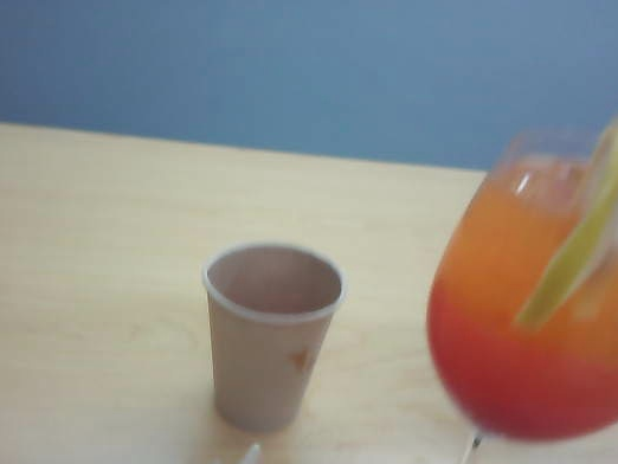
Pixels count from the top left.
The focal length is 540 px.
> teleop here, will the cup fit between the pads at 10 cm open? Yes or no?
yes
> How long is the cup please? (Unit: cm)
11
